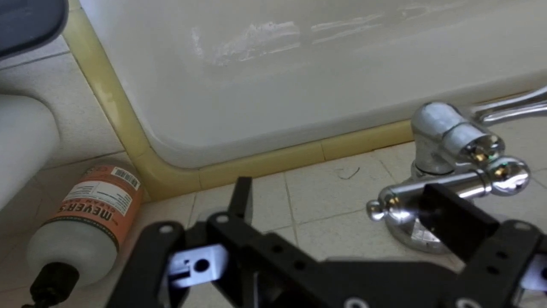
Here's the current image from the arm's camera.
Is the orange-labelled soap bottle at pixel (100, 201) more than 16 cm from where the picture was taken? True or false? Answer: true
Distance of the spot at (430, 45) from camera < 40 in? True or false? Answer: true
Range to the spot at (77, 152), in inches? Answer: 13.3 in
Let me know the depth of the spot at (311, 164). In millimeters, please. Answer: 373 mm
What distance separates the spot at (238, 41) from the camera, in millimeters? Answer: 446 mm
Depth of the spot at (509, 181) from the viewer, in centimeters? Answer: 15.8 cm
